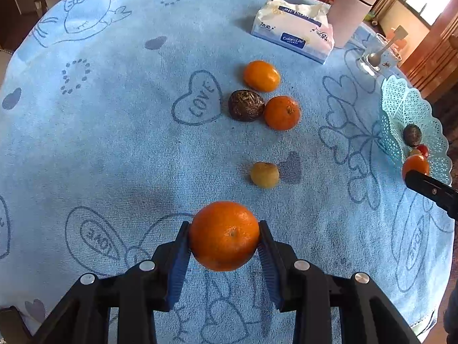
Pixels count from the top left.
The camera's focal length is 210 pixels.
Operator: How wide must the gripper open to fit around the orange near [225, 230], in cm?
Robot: 3.7
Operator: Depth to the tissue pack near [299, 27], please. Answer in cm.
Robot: 23.4
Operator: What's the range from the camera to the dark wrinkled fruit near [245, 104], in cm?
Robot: 20.6
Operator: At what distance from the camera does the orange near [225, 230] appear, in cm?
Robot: 9.8
